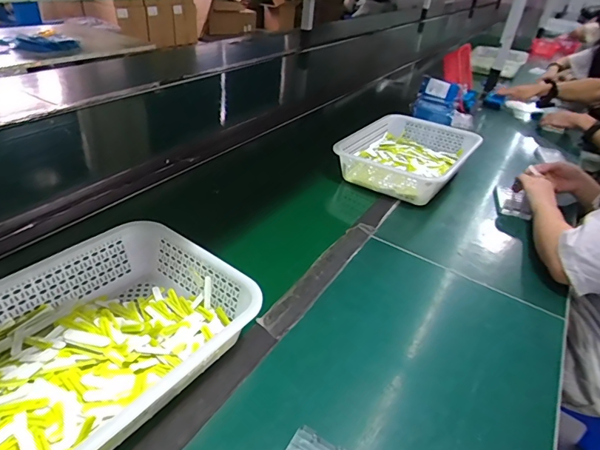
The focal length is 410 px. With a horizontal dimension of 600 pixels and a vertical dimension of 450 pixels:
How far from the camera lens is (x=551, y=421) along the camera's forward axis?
1.744 feet

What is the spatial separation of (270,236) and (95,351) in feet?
2.03

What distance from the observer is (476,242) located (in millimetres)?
842

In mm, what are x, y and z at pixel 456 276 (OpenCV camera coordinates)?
(275, 91, 730)

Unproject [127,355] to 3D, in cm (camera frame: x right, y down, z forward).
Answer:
(-19.5, 14.7, 46.7)

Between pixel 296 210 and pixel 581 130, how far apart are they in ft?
3.66

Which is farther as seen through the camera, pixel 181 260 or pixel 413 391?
pixel 181 260

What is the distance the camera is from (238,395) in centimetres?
49.3

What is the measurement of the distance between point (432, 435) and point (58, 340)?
0.45 metres

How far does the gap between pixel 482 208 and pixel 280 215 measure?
0.49m

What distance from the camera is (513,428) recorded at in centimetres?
50.7

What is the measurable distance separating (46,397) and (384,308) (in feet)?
1.48

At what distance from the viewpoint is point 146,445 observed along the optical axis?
434 millimetres

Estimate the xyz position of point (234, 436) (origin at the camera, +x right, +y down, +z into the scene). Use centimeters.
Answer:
(-7.1, 23.0, 44.9)

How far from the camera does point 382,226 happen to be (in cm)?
83.5

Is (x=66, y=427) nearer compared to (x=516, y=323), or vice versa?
(x=66, y=427)

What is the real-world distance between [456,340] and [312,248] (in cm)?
47.0

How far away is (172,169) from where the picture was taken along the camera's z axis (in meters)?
0.94

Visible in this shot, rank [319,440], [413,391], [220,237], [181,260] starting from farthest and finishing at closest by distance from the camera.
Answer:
[220,237], [181,260], [413,391], [319,440]

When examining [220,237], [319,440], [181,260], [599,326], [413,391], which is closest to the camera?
[319,440]

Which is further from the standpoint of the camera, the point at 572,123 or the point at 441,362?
the point at 572,123

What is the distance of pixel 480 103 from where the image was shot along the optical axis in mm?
1821

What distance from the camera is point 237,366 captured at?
528 millimetres
